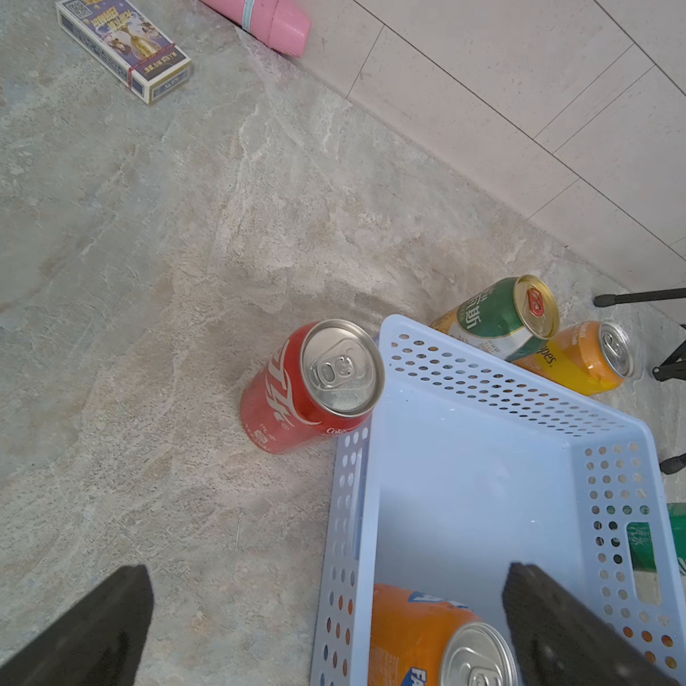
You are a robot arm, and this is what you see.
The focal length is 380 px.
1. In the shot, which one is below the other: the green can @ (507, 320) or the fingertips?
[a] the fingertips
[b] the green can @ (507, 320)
[a] the fingertips
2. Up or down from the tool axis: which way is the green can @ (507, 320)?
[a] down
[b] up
[a] down
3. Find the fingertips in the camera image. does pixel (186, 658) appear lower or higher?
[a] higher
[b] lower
[b] lower
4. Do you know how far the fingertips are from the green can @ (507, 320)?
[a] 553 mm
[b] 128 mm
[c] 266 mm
[c] 266 mm
